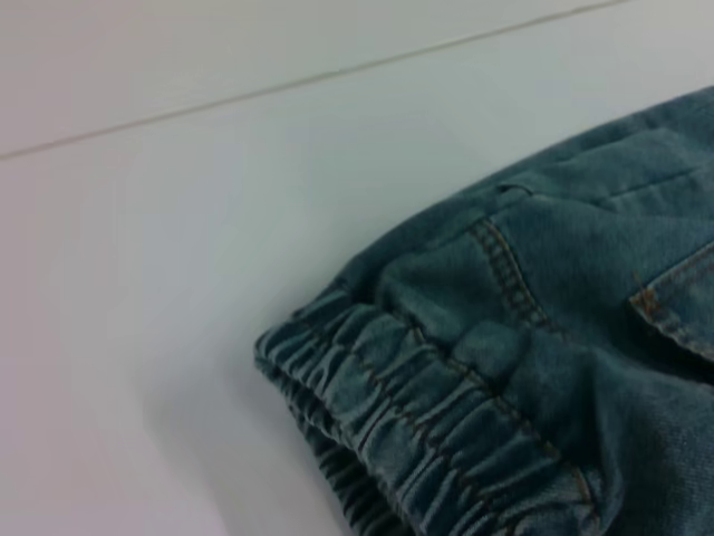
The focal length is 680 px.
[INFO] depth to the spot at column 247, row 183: 30 centimeters.
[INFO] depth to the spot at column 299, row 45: 36 centimeters.
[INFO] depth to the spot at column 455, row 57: 37 centimeters.
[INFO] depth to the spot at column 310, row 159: 31 centimeters.
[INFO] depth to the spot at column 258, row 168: 31 centimeters.
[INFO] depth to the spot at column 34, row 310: 25 centimeters.
